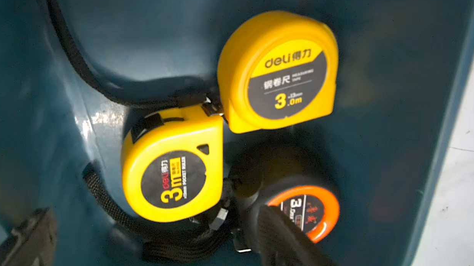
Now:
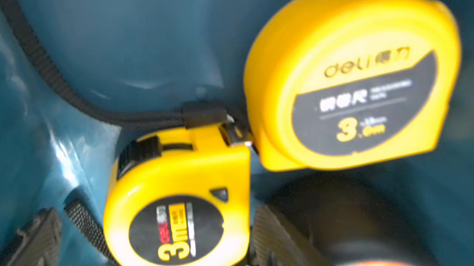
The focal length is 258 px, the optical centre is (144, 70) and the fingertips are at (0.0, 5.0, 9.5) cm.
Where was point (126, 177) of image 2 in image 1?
[140, 140]
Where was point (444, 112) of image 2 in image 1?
[334, 89]
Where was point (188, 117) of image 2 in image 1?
[180, 100]
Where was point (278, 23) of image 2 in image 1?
[237, 35]
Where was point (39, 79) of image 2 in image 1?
[73, 74]
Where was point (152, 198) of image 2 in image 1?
[158, 155]
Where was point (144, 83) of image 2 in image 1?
[149, 78]
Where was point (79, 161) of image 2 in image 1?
[95, 139]
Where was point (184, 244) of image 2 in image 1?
[179, 189]
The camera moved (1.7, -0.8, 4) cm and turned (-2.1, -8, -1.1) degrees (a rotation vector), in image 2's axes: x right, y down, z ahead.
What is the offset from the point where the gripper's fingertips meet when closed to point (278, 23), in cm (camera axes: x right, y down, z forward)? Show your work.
In image 1: (237, 35)
Lens distortion: small
Without the rotation = (237, 35) rotated by (2.1, 8, 1.1) degrees = (282, 25)
Disparity in x = 282 - 278 = 4 px, too small to triangulate
Depth ≈ 8.3 cm
Right of the camera = (x - centre x) × depth / focal length = (278 - 144) × 8.3 / 258 = 4.3 cm
Down from the camera = (y - centre y) × depth / focal length = (23 - 70) × 8.3 / 258 = -1.5 cm
Offset = (right, down, depth) - fingertips = (4.3, -1.5, 8.3) - (0.0, 5.0, 9.5) = (4.3, -6.5, -1.2) cm
If I closed now, would that point be between the fingertips? no
